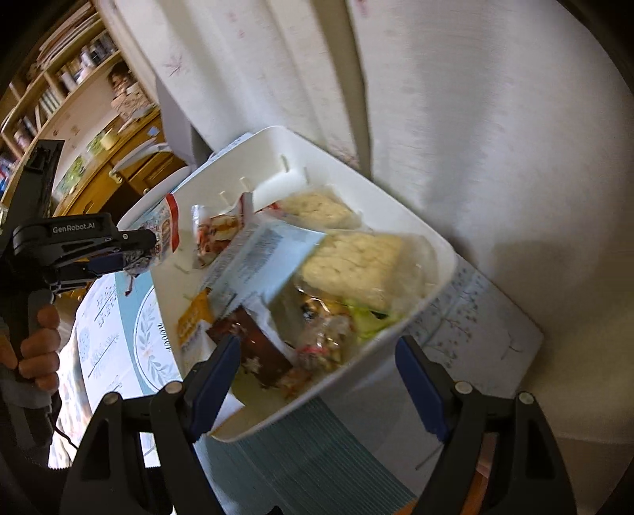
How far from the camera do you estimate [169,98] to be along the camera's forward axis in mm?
487

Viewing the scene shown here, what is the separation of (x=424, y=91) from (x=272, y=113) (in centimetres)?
29.5

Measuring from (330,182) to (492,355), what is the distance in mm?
277

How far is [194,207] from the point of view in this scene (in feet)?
1.029

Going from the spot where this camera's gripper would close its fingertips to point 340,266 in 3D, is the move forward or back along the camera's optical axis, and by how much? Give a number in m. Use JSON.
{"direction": "forward", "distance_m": 0.052}

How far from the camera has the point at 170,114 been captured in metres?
0.546

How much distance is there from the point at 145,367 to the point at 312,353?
0.926ft

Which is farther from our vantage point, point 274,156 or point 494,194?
point 274,156

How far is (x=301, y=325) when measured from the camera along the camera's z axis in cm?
21.9

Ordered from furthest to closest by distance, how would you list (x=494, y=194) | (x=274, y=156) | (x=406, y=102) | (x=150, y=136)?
(x=150, y=136) → (x=274, y=156) → (x=494, y=194) → (x=406, y=102)

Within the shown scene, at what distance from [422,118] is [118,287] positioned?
0.553 metres

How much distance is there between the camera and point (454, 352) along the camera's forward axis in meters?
0.212

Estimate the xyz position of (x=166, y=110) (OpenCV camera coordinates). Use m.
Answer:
(-0.515, -0.552, 0.561)

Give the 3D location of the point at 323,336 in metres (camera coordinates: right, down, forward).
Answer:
(0.005, 0.053, 0.197)

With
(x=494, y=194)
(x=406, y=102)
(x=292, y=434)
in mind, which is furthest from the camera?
(x=292, y=434)

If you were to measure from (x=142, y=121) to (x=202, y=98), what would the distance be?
0.808 meters

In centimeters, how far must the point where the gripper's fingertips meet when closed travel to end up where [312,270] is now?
7.4

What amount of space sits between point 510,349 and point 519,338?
0.018 metres

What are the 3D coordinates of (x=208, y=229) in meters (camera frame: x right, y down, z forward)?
(-0.139, -0.055, 0.281)

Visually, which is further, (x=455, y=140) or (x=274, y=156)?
(x=274, y=156)

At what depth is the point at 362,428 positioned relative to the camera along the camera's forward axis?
0.661ft

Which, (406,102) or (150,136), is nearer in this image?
(406,102)

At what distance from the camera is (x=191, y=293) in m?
0.288

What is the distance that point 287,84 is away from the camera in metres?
0.226

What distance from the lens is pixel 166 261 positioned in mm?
276

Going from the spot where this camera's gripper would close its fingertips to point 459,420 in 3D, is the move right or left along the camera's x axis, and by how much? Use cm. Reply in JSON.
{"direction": "right", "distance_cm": 4.2}

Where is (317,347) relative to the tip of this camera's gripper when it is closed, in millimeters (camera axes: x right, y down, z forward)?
(-2, 25, 64)
